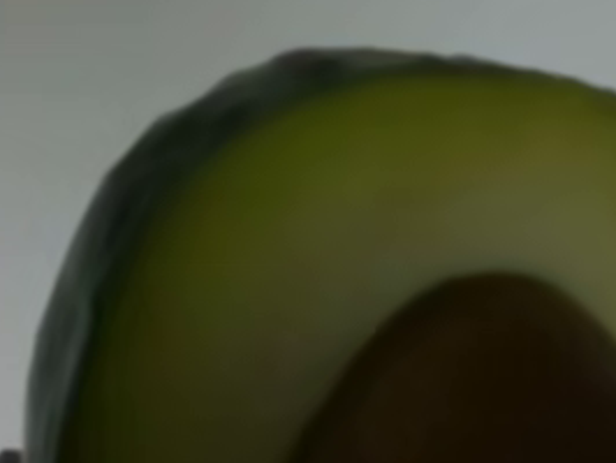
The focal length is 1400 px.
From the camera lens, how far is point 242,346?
0.300 ft

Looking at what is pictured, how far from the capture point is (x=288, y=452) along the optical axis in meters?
0.09

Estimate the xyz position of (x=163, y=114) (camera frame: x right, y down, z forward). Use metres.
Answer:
(-0.023, -0.018, 0.220)

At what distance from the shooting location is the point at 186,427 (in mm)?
91

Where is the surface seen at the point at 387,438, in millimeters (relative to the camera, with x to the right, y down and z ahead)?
(5, 13, 91)

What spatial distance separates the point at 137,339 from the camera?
0.299 ft

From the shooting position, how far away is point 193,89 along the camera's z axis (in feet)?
0.72

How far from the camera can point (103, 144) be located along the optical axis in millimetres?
220

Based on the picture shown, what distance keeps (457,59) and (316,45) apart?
0.02 metres

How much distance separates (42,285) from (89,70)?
0.04m

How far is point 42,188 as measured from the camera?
22.0 cm

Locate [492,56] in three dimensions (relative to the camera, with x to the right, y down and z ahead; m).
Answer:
(0.030, -0.029, 0.231)

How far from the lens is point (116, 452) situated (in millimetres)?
91

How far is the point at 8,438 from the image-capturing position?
0.774 ft
